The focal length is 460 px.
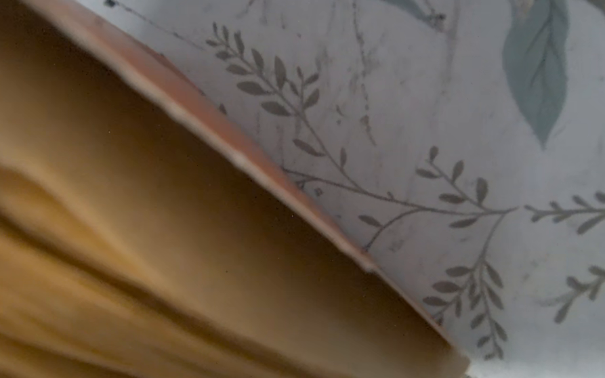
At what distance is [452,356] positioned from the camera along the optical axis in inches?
4.58

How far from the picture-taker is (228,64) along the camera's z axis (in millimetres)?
131

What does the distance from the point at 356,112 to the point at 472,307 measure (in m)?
0.06

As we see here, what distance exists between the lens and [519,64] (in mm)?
113

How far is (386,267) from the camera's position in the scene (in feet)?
0.40

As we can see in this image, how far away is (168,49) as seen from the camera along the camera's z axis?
135 millimetres

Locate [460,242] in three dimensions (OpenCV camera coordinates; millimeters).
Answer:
(41, 13, 116)

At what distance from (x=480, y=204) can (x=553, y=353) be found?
0.04 metres

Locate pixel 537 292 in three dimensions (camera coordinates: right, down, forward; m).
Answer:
(0.060, 0.025, 0.112)

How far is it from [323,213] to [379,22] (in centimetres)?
4.8

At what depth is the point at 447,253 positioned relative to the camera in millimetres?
117

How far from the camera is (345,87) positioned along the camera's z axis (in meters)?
0.12

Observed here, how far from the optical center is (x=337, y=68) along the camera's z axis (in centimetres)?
12.4

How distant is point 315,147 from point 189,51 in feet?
0.14

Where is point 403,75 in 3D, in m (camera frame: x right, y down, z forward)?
(0.026, -0.027, 0.120)

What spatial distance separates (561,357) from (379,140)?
0.233 feet

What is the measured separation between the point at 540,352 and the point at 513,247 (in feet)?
0.09

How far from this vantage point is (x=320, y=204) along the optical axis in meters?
0.12
